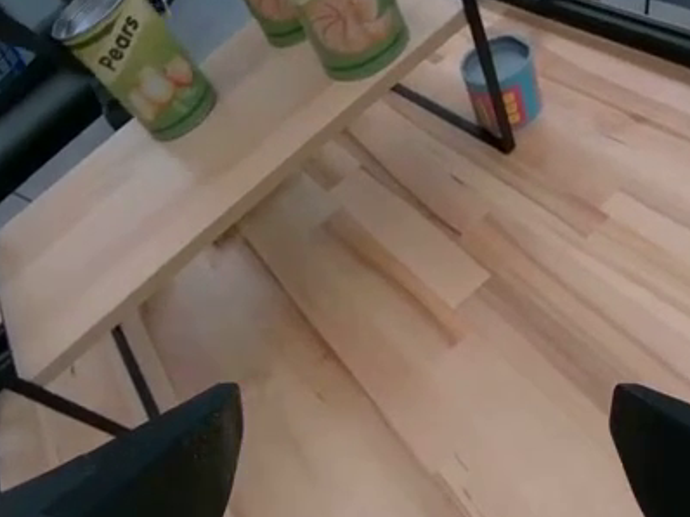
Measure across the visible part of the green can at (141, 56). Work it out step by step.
Real size ≈ 6.0 cm
Edge pixels: (109, 89), (167, 30)
Size in the image = sqrt((167 - 109)^2 + (89 - 30)^2) = 83 px
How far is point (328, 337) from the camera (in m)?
0.48
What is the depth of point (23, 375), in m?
0.37
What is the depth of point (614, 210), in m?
0.44
